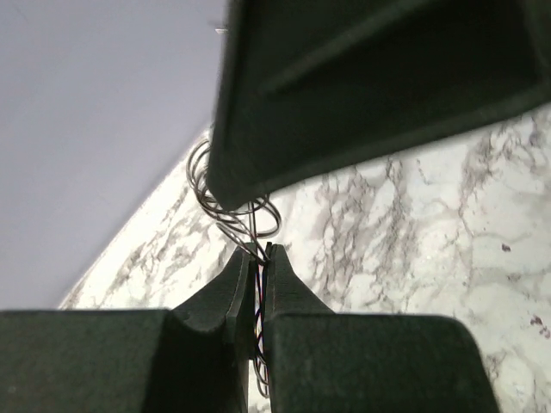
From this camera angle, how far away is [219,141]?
89 mm

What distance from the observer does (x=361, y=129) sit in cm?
7.7

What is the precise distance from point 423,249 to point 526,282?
10.4cm

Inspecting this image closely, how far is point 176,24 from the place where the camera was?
1.961 feet

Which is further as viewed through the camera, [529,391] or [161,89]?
[161,89]

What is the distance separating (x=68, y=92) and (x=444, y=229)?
56.5cm

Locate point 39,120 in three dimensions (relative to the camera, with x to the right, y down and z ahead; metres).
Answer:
(-0.351, -0.132, 0.490)

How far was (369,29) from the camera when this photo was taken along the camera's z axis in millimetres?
62

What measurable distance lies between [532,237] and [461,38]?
0.390 meters

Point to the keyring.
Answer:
[238, 225]

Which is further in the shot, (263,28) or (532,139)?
(532,139)

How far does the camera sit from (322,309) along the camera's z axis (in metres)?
0.079

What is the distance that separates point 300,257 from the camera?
459 millimetres

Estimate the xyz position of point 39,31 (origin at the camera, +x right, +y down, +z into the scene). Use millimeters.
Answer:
(-326, -245, 456)

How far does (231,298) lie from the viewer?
85 millimetres

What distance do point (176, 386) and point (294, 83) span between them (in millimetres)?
62

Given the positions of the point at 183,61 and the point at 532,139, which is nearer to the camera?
the point at 532,139

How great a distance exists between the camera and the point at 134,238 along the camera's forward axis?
610 mm
